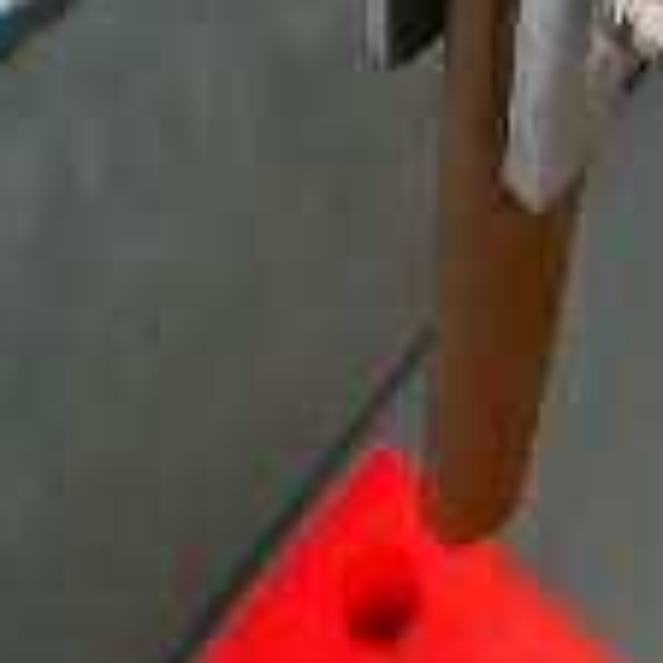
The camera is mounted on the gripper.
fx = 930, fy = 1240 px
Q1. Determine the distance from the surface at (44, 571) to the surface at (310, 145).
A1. Approx. 19.8 cm

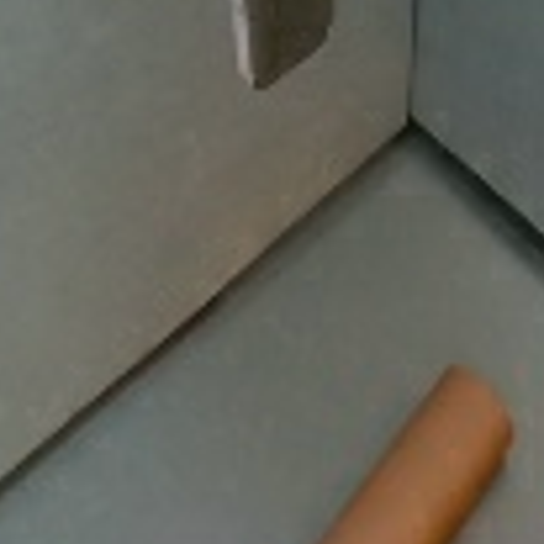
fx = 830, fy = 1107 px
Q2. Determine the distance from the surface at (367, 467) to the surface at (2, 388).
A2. Approx. 14.3 cm

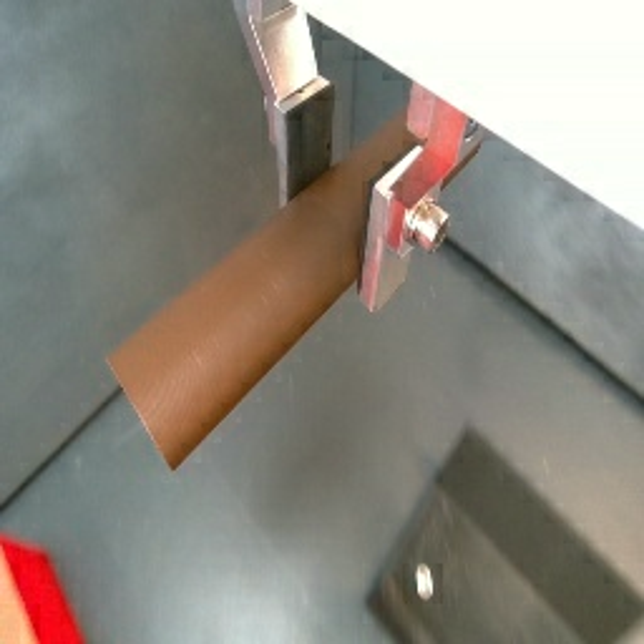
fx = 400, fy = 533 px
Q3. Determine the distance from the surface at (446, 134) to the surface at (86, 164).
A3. Approx. 26.7 cm

